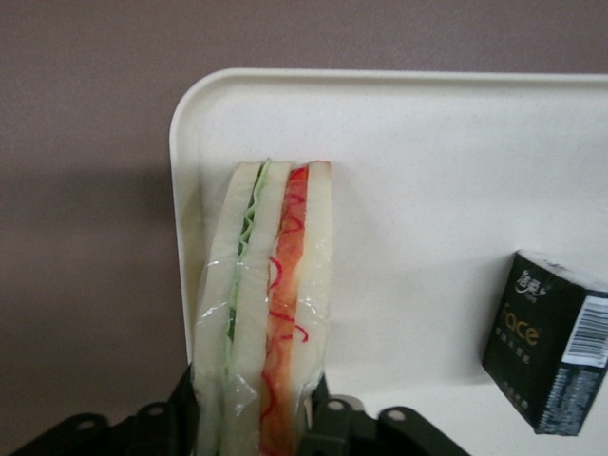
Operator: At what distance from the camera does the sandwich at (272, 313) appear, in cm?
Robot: Maybe 13.4 cm.
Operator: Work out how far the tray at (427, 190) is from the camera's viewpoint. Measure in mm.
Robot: Depth: 193 mm.
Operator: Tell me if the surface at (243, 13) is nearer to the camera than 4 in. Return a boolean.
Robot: false
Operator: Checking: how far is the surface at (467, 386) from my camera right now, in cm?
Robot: It's 22.4 cm away.
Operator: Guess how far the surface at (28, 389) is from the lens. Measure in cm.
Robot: I'd say 21.7 cm.
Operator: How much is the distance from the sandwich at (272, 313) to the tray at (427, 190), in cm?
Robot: My estimate is 10.9 cm.
